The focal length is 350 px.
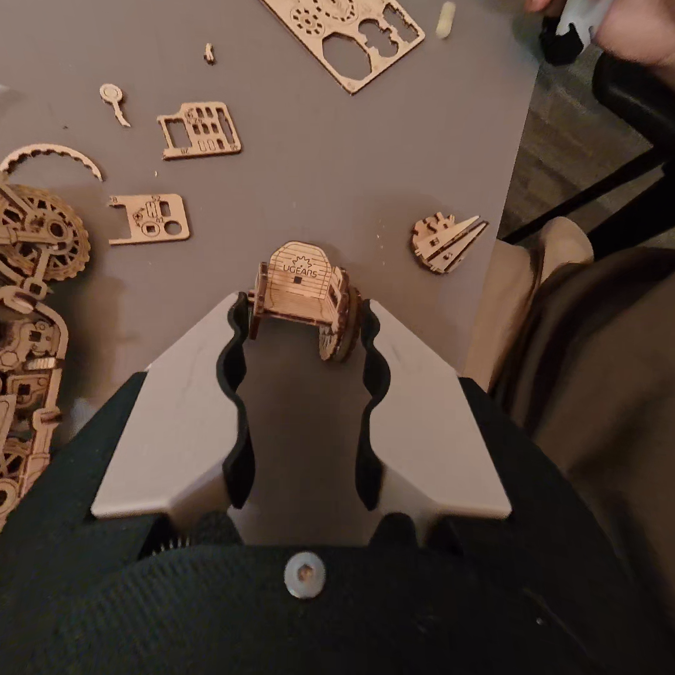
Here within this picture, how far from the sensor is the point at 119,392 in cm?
8.4

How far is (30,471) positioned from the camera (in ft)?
0.32

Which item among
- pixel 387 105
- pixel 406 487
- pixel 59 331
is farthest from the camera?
pixel 387 105

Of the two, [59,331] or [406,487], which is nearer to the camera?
[406,487]

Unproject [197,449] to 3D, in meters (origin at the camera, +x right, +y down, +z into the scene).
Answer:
(-0.029, 0.023, 0.071)

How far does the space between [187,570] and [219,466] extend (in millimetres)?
20

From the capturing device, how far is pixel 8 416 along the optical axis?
9.4 centimetres

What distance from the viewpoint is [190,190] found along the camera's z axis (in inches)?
6.26

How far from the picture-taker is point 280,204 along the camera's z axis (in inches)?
6.94

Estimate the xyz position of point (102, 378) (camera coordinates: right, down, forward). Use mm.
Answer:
(-91, 16, 129)

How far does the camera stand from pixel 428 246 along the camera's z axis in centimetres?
19.1

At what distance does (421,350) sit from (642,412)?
181mm

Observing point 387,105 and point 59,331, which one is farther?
point 387,105

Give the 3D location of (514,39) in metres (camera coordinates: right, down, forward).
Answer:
(0.138, -0.237, 0.290)

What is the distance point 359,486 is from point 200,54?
0.22 metres

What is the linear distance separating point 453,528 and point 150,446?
0.06m

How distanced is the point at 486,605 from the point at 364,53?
0.28 m

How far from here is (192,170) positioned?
162 millimetres

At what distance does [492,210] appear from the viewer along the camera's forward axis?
236mm

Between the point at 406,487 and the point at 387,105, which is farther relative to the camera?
the point at 387,105

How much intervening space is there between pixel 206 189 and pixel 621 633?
18.7 centimetres

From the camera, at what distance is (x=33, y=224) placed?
0.356 ft

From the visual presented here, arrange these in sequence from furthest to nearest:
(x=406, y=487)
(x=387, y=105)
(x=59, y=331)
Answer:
(x=387, y=105), (x=59, y=331), (x=406, y=487)
